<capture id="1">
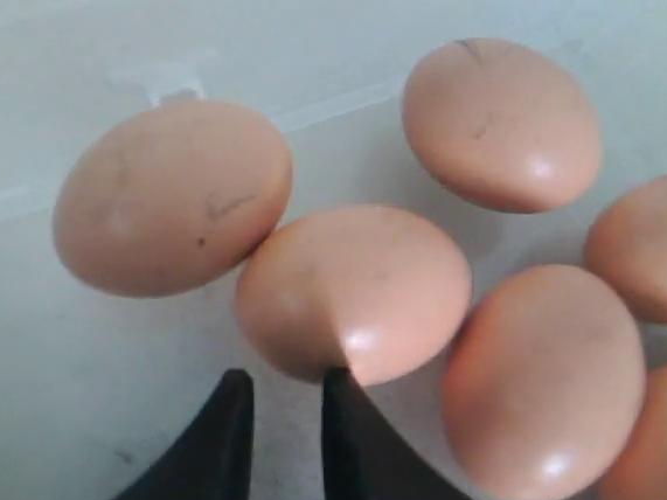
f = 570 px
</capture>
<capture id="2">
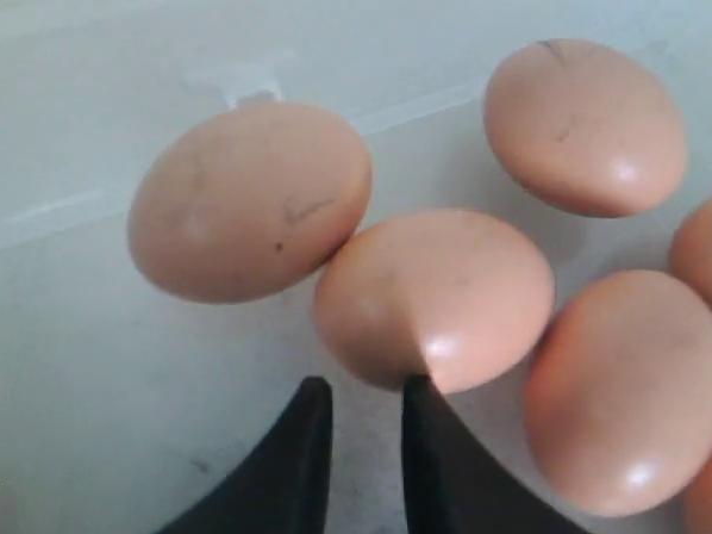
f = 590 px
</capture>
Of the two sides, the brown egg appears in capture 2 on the right.
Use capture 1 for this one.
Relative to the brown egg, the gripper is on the left.
